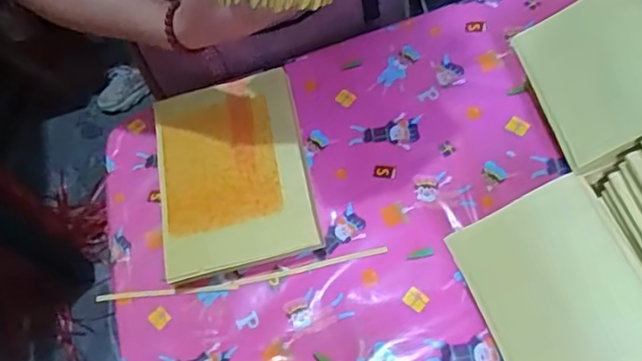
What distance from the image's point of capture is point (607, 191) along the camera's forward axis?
0.541 m

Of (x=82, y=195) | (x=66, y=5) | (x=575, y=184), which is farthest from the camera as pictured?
(x=82, y=195)

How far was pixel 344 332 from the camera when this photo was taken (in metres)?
0.575

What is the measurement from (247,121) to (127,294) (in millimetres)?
226

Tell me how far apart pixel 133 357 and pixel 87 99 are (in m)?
1.313

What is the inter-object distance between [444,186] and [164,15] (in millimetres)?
324

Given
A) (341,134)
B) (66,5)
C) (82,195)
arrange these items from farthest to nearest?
(82,195) > (341,134) > (66,5)

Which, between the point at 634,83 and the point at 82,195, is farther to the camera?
the point at 82,195

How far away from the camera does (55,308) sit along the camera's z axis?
1437 millimetres

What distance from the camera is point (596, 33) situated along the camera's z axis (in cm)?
55.7

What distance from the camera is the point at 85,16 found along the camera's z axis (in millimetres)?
605

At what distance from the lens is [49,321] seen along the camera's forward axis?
1.441m

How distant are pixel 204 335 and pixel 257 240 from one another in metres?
0.106

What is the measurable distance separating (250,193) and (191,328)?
15.0cm

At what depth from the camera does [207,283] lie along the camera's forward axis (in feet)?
2.044

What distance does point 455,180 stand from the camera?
62.3 cm

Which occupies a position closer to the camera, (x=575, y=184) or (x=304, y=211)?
(x=575, y=184)

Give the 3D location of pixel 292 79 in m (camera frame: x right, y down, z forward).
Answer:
(-0.034, -0.119, 0.718)

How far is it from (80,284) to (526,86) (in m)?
1.161

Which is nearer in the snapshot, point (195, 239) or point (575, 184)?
point (575, 184)

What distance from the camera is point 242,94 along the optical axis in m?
0.707

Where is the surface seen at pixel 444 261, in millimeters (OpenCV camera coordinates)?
(119, 79, 587)

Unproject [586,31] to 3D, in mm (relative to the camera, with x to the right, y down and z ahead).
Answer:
(246, -139, 565)
